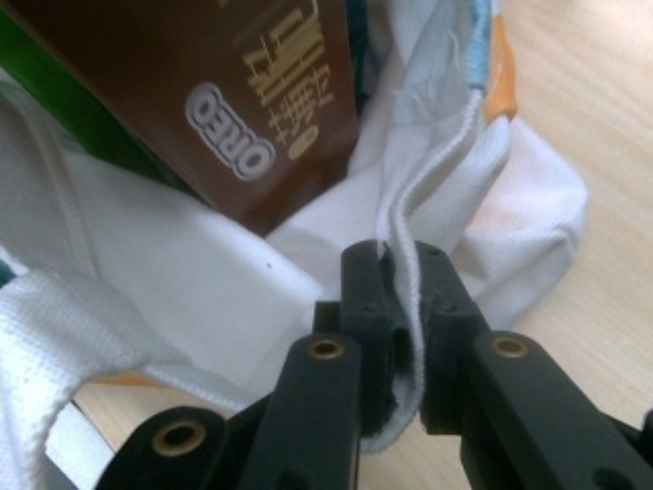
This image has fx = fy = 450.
camera proximity the point at (329, 403) vs the Oreo box near (213, 92)	point at (329, 403)
camera-nearest of the point at (203, 139) and the point at (586, 56)	point at (203, 139)
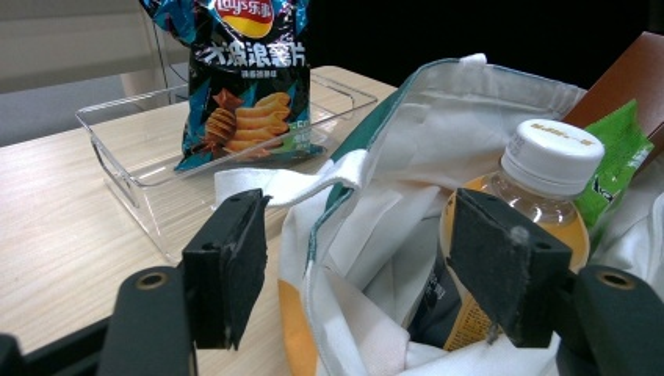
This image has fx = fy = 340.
camera proximity the point at (74, 28) vs the bottle near (541, 195)	bottle near (541, 195)
camera-nearest of the point at (80, 72) and the point at (387, 86)	point at (387, 86)
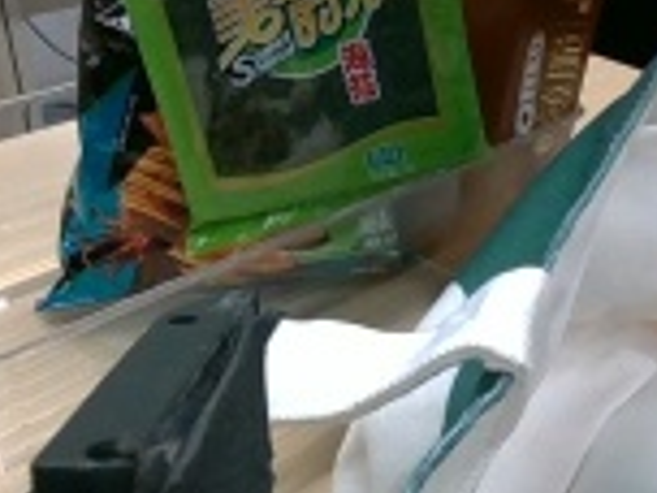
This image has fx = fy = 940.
camera proximity the point at (252, 188) vs the point at (110, 412)	point at (110, 412)
camera-nearest of the point at (339, 382) and the point at (257, 45)	point at (339, 382)
